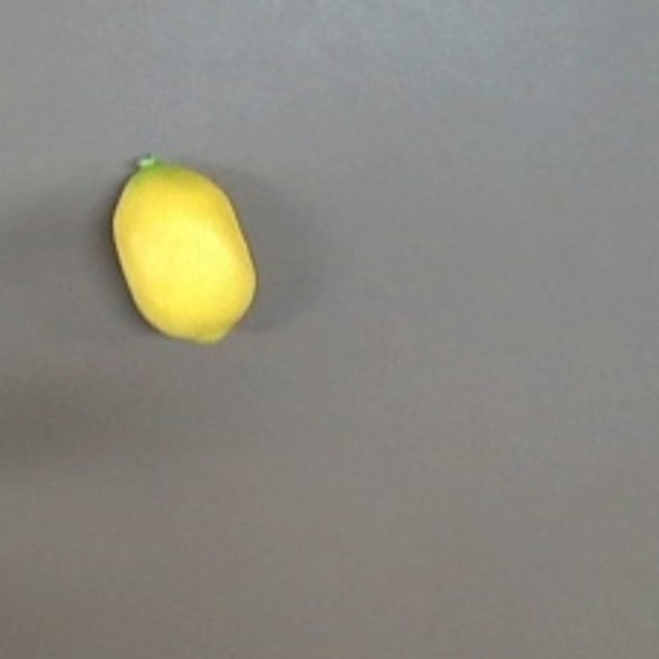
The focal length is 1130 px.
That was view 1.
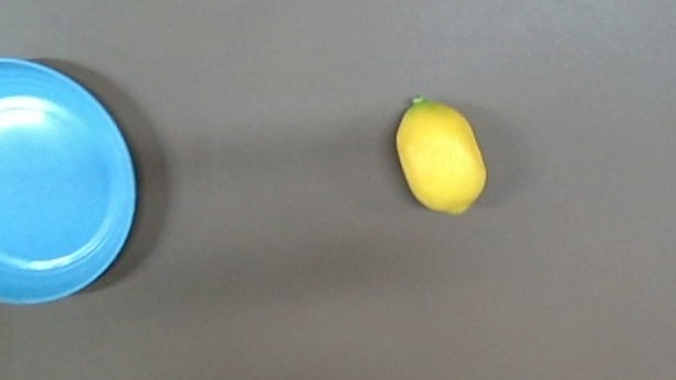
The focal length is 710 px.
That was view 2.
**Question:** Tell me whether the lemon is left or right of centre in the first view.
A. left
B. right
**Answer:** A

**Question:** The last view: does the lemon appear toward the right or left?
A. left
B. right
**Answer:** B

